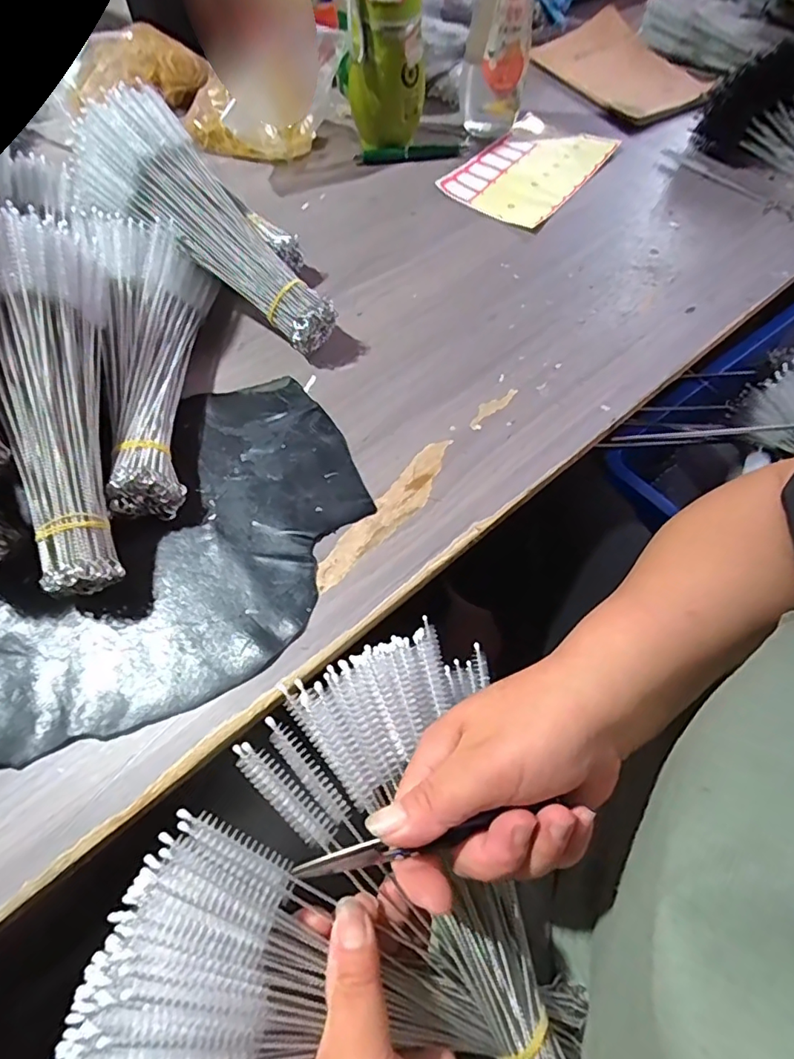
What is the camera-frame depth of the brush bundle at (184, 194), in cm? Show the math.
Opposite edges: (96, 102), (306, 357)
True size across the view ~ 26.6 cm
Size in pixels = sqrt((306 - 96)**2 + (357 - 102)**2) = 330 px
Focal length ~ 530 px
Depth = focal length * true size / size in pixels = 530 * 26.6 / 330 = 42.7 cm
